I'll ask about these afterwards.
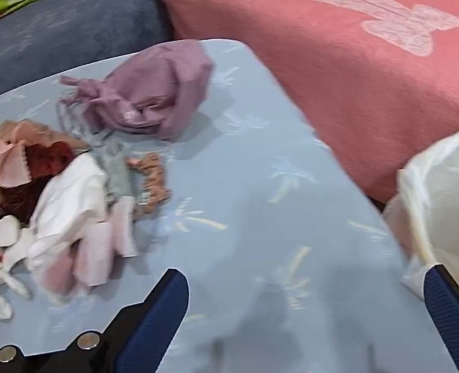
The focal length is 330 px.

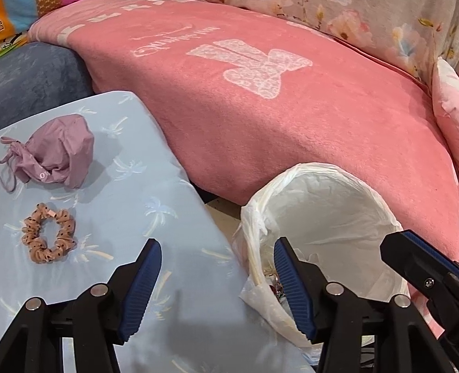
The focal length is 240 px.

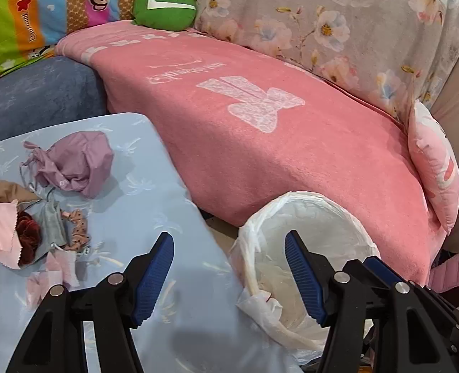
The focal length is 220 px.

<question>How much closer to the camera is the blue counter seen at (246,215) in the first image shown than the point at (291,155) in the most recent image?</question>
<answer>12.2 cm</answer>
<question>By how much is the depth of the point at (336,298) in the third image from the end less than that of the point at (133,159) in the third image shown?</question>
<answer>12.8 cm</answer>
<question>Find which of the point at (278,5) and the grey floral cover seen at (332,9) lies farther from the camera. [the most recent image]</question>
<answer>The point at (278,5)</answer>
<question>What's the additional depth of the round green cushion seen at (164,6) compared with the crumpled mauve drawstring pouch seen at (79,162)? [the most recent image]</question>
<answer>~59.7 cm</answer>
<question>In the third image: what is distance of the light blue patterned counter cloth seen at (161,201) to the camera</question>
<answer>~29.6 cm</answer>
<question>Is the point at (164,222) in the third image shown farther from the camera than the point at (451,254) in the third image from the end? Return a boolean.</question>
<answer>False</answer>
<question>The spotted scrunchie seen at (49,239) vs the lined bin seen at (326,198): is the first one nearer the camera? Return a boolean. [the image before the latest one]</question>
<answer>True</answer>
